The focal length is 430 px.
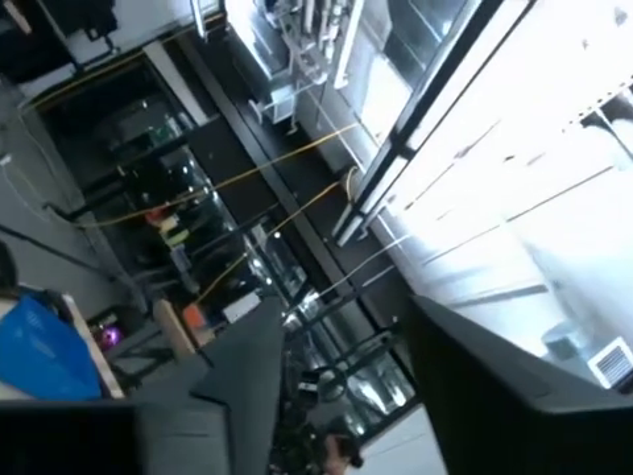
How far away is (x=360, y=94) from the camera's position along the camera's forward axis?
13.975ft

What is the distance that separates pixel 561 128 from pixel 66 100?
16.447ft

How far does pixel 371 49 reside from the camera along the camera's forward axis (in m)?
3.750

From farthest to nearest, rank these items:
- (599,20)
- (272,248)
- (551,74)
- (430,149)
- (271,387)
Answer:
(272,248) > (430,149) > (551,74) > (599,20) > (271,387)

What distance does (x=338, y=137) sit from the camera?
5.259m

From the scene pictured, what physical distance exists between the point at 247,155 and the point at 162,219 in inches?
50.34

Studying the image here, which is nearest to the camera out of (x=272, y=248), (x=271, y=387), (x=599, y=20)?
(x=271, y=387)

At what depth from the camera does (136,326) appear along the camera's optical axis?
8.989ft

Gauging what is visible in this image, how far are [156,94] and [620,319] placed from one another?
501.1 cm

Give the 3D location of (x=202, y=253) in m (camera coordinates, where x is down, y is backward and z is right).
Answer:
(0.187, -4.802, -1.296)

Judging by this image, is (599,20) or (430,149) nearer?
(599,20)

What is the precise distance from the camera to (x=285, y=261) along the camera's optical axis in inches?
199.50

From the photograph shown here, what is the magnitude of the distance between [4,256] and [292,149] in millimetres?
4782

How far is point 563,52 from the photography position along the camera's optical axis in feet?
7.382

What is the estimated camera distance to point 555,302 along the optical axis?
3.302 meters

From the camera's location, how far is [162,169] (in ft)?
14.891

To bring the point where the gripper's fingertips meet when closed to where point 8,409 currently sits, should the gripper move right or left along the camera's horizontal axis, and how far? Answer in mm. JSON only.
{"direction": "left", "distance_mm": 33}

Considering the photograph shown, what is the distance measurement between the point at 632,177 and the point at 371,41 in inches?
89.36

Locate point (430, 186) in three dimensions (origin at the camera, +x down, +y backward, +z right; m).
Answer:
(-0.476, -4.049, 1.066)

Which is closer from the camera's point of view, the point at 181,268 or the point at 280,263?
the point at 181,268

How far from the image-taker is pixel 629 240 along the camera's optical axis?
100.49 inches

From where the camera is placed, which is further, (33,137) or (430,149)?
(33,137)

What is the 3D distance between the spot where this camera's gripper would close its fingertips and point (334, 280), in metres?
5.056

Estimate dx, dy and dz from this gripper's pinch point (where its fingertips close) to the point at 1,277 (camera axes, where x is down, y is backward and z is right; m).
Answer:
(0.040, -0.507, -0.476)

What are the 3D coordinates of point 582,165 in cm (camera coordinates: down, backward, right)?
(-43.1, -259.2, 159.0)

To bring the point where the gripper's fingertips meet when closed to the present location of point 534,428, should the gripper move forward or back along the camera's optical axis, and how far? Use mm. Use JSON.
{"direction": "back", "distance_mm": 54}

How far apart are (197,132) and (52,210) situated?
1797mm
